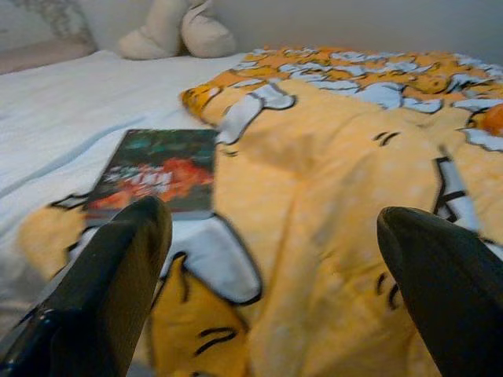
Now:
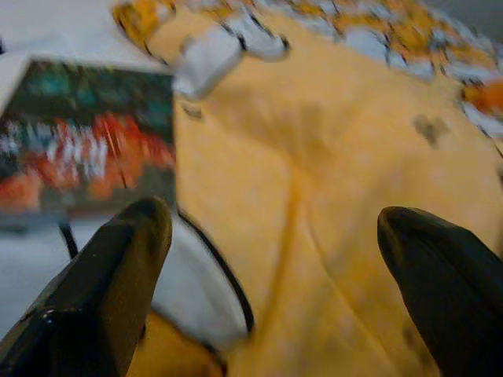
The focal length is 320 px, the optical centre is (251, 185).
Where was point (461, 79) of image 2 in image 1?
[470, 109]
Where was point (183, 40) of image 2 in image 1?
[225, 108]
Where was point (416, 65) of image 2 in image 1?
[428, 104]
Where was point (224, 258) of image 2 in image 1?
[242, 239]
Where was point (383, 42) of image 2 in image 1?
[401, 91]
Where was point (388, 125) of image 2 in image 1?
[356, 139]
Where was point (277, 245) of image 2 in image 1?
[280, 229]
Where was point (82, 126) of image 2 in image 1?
[156, 166]
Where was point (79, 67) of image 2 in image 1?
[155, 132]
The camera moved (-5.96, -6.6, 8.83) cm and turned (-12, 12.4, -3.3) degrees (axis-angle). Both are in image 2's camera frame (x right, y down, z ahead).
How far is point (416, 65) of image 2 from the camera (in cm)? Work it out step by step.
In image 1: (428, 104)
Lens distortion: small
Without the rotation = (428, 104) rotated by (12, -12.4, 3.3) degrees = (361, 48)
Parallax in x = 361 - 416 = -55 px
Pixels from centre = 361 - 251 = 110 px
Depth = (focal length * move right - pixels from centre * move ahead) / parallax = (320 * (-5.96) - 110 * 8.83) / (-55) = (-1907.2 - 971.3) / (-55) = -2878.5 / (-55) = 52.3 cm
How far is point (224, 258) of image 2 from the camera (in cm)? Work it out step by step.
In image 1: (242, 239)
Lens distortion: small
Without the rotation = (242, 239) rotated by (12, -12.4, 3.3) degrees = (170, 169)
Parallax in y = 169 - 258 = -89 px
Pixels from centre = 169 - 185 = -16 px
Depth = (focal length * move down - pixels from centre * move ahead) / parallax = (320 * (-6.6) - (-16) * 8.83) / (-89) = (-2112 - (-141.28)) / (-89) = -1970.72 / (-89) = 22.1 cm
